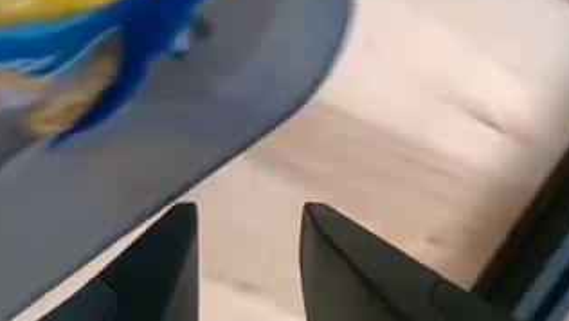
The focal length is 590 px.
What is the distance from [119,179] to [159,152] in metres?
0.015

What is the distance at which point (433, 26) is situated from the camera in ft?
0.584

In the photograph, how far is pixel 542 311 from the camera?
0.676 ft

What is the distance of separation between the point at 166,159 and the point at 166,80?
25mm

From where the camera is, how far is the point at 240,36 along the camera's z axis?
0.557 feet

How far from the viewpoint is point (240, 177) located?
18.3 centimetres

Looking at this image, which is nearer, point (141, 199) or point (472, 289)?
point (141, 199)

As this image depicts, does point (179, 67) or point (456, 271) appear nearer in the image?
point (179, 67)

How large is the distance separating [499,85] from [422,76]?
2.5cm

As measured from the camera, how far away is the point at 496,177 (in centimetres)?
20.1

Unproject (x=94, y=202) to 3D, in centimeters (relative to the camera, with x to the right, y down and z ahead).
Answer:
(-5.9, 1.3, 17.6)

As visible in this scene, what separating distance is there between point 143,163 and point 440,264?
10.7 cm

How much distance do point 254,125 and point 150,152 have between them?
33 millimetres

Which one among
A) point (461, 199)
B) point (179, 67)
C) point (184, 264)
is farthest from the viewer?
point (461, 199)

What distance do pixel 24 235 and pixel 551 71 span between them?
172 mm

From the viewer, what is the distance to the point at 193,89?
0.172 metres

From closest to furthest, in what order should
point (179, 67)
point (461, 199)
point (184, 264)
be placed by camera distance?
1. point (184, 264)
2. point (179, 67)
3. point (461, 199)

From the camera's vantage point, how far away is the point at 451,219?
0.668 feet

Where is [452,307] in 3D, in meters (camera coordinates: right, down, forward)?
(0.019, 0.017, 0.071)

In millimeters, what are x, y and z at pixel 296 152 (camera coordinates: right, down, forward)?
(3, -3, 183)

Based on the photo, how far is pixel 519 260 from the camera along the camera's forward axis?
8.31 inches

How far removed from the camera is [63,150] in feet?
0.550
